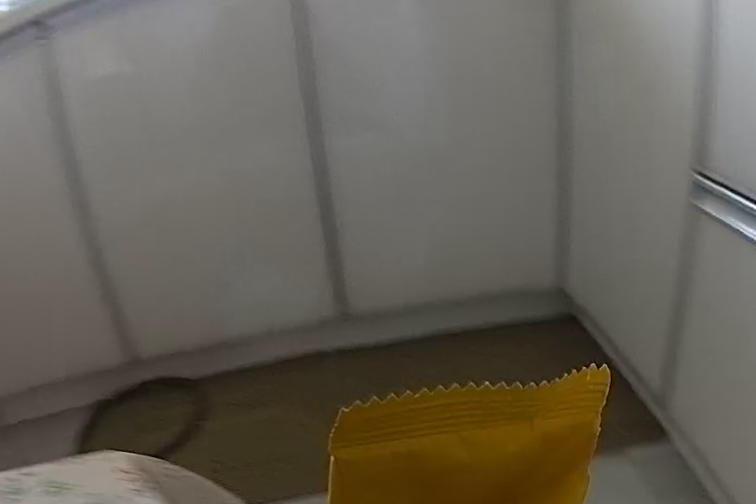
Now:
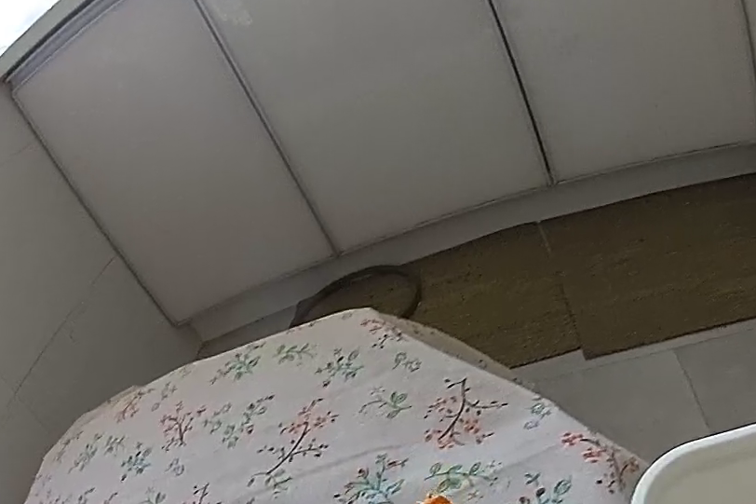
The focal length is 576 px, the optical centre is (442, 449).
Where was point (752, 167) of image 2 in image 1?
[549, 312]
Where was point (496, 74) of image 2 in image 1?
[307, 203]
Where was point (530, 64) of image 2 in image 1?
[341, 197]
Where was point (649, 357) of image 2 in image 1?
out of view
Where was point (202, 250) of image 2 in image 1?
[13, 334]
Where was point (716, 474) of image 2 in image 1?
out of view
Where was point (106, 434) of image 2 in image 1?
out of view
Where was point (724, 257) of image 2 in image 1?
hidden
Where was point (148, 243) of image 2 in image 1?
out of view
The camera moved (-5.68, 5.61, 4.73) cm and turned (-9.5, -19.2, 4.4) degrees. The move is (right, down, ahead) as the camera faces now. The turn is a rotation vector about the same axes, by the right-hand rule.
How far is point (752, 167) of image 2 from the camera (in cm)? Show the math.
In image 1: (549, 312)
Lens distortion: too large to triangulate
Estimated depth ≈ 84.4 cm
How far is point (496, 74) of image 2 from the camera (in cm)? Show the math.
In image 1: (307, 203)
Lens distortion: too large to triangulate
Estimated depth ≈ 74.1 cm
